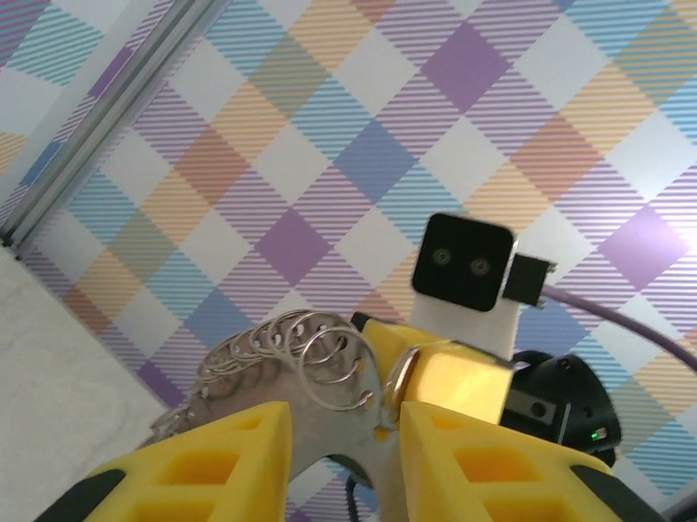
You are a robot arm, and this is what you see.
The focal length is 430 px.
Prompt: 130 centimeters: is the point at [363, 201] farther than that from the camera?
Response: no

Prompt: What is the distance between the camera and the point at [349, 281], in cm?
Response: 65.0 centimeters

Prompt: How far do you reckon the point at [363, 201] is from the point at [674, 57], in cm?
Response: 44.2 centimeters

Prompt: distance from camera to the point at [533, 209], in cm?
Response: 60.0 centimeters

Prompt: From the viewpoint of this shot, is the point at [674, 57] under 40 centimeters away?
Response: no

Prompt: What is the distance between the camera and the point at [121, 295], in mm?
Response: 699 millimeters

